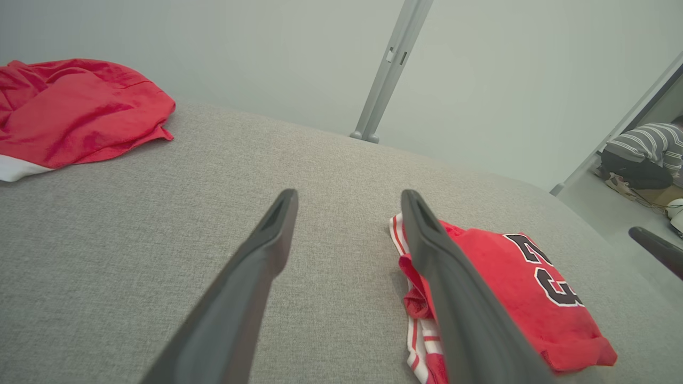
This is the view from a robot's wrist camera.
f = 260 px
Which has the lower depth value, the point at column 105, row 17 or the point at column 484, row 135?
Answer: The point at column 105, row 17.
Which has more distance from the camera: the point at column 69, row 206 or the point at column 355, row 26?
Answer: The point at column 355, row 26.
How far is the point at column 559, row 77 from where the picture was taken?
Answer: 76.1 centimeters.
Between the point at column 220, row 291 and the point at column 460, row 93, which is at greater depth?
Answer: The point at column 460, row 93.
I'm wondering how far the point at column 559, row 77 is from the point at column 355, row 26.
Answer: 65.3 centimeters.
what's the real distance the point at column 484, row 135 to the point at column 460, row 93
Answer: 19.8 centimeters.
